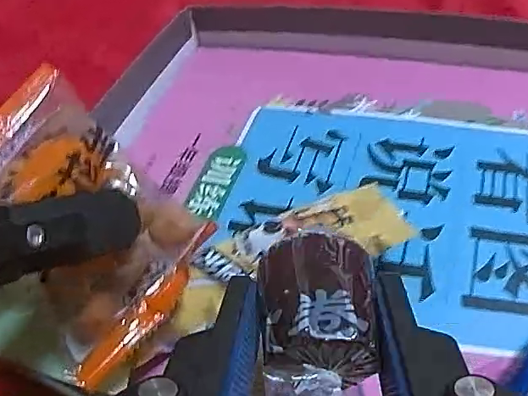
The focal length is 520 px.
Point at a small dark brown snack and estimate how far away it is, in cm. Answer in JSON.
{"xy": [316, 281], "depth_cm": 10.5}
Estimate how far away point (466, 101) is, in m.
0.257
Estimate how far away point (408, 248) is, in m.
0.201
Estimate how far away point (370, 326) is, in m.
0.101
